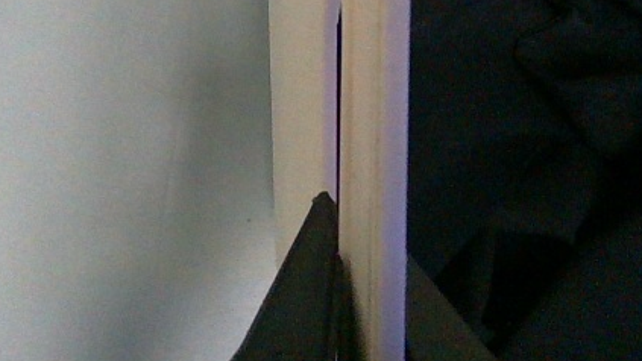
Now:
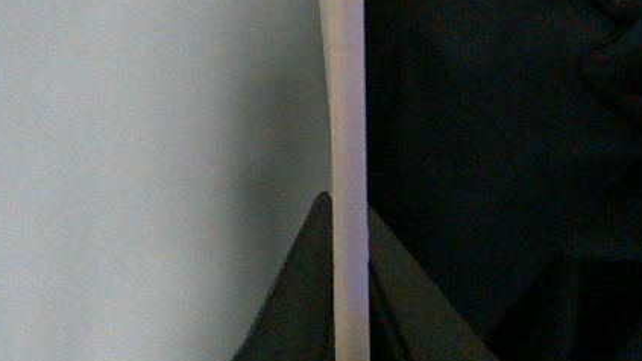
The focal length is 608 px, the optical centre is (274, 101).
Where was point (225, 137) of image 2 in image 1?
out of view
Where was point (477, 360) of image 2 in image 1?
on the gripper
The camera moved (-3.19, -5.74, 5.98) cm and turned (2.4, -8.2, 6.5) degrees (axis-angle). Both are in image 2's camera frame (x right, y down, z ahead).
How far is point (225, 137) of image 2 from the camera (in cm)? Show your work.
Same point in image 1: out of view, so can't triangulate
Depth by eye ≈ 30.6 cm
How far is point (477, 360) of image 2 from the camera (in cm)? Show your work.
Same point in image 1: it moves with the camera, so can't triangulate
Depth by eye ≈ 6.5 cm
